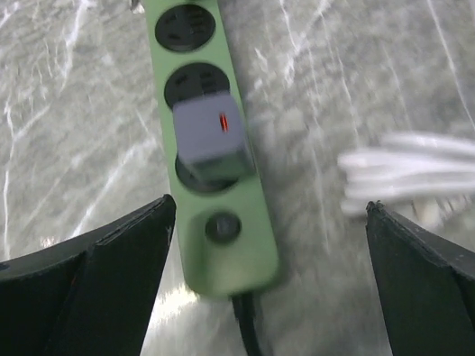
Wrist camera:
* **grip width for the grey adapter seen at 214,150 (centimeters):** 2.9
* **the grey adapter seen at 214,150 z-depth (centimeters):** 14.5
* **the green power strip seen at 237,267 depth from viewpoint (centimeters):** 16.4
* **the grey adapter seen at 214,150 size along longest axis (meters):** 0.042
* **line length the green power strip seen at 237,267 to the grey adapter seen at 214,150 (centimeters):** 5.7
